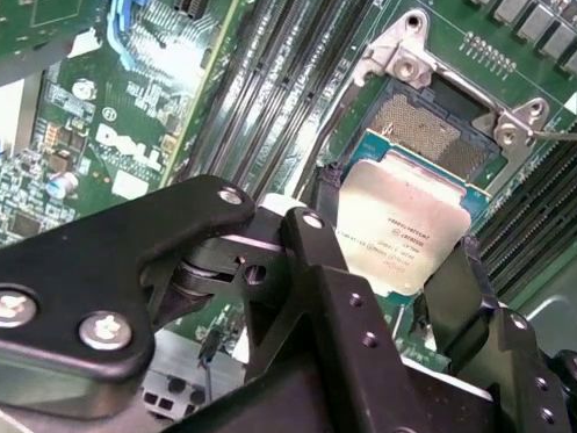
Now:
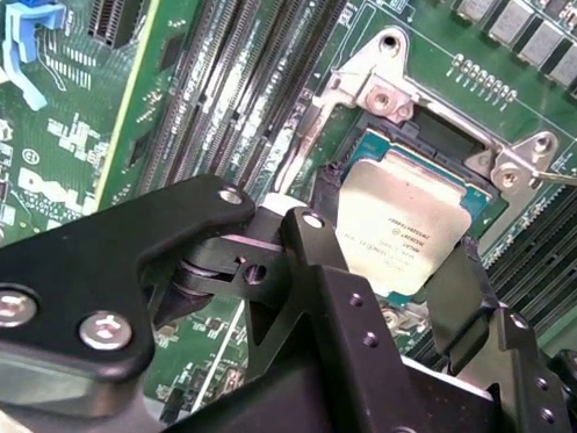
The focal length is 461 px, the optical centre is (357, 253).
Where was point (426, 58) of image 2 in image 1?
[443, 35]
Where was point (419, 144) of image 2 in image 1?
[435, 106]
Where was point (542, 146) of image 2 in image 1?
[536, 111]
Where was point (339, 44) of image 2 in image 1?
[373, 22]
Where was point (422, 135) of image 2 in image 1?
[437, 99]
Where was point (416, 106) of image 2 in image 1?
[434, 74]
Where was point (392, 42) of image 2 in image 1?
[416, 21]
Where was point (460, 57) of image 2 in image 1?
[470, 34]
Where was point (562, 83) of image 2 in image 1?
[553, 56]
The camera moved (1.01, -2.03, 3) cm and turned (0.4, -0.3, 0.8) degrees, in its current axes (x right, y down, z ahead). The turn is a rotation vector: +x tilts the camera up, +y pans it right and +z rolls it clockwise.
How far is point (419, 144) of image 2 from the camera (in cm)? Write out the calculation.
Match in image 1: (435, 106)
Lens distortion: small
With the camera's turn undone = (435, 106) rotated by (-0.4, 0.3, -0.8) degrees = (435, 108)
Parallax in y = 108 - 144 = -36 px
Pixels from centre = 108 - 253 = -145 px
Depth = (focal length × move down - pixels from centre × move ahead) / parallax = (461 × (-2.03) - (-145) × 3) / (-36) = (-935.83 - (-435)) / (-36) = -500.83 / (-36) = 13.9 cm
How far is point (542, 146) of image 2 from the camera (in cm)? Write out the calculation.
Match in image 1: (536, 111)
Lens distortion: small
With the camera's turn undone = (536, 111) rotated by (-0.4, 0.3, -0.8) degrees = (536, 112)
Parallax in y = 112 - 146 = -34 px
Pixels from centre = 112 - 253 = -141 px
Depth = (focal length × move down - pixels from centre × move ahead) / parallax = (461 × (-2.03) - (-141) × 3) / (-34) = (-935.83 - (-423)) / (-34) = -512.83 / (-34) = 15.1 cm
